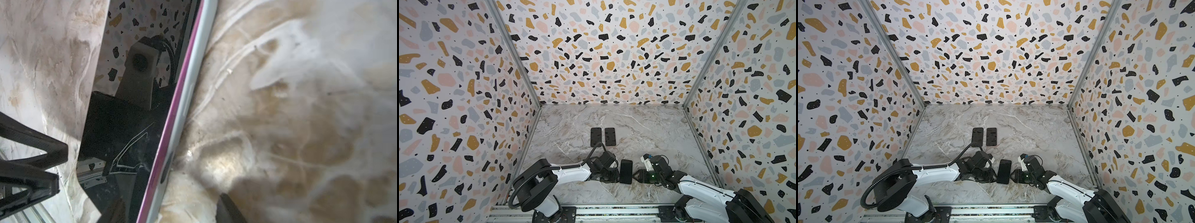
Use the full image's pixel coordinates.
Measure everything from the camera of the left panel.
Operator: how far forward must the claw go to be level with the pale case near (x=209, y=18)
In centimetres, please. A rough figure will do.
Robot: ~4 centimetres
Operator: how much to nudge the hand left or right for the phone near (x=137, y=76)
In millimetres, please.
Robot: 19 millimetres to the left
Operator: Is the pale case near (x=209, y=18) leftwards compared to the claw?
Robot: no
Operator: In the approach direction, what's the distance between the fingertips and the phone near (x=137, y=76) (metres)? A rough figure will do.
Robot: ~0.05 metres
